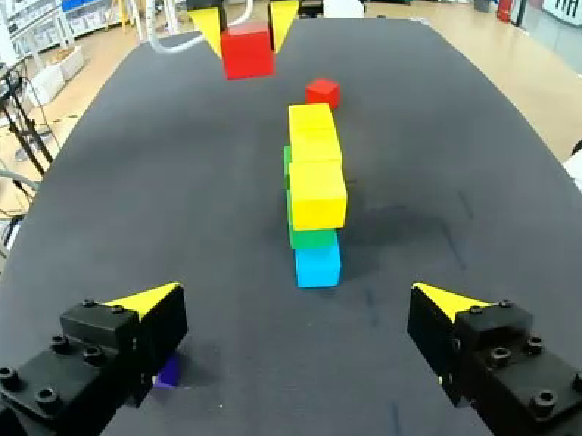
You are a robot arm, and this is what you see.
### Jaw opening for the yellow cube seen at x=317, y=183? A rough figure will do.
3 cm

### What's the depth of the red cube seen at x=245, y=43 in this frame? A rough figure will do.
18 cm

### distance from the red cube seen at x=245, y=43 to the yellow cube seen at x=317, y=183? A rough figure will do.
10 cm

